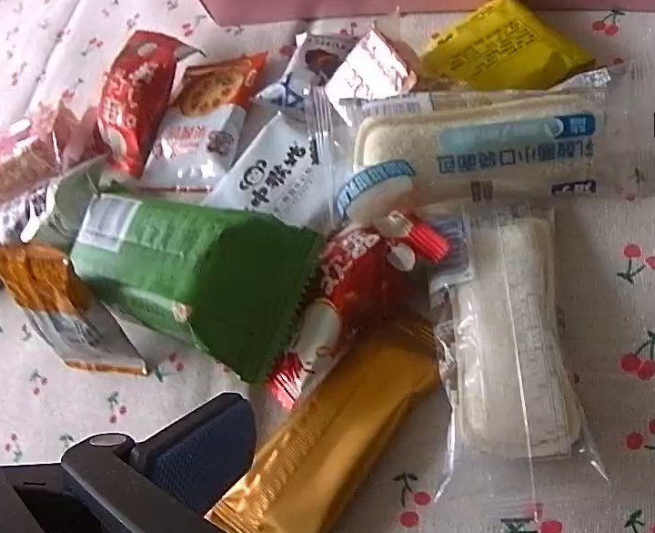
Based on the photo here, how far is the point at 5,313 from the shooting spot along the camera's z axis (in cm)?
32.2

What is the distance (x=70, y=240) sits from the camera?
310 mm

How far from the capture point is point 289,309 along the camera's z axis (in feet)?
0.75

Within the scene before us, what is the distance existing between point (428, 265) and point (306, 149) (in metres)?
0.08

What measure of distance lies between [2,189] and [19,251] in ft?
0.41

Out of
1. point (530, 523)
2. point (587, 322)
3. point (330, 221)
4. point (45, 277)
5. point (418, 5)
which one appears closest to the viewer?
point (530, 523)

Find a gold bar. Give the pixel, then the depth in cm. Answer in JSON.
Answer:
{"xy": [340, 435], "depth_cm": 22.2}

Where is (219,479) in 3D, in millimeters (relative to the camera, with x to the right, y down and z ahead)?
(-20, 36, 113)

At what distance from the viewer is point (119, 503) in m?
0.08

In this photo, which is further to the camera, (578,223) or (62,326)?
(62,326)

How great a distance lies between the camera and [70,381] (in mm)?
286

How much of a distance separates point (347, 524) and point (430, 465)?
35 mm

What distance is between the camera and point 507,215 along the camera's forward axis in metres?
0.23

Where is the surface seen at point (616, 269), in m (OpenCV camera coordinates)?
(0.100, 0.001, 0.222)

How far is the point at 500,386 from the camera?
0.649ft

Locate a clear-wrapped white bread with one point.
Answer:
[518, 344]

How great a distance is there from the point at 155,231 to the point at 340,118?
0.294 ft

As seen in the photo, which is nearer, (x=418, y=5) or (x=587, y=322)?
(x=587, y=322)

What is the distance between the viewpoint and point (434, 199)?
23.6 centimetres
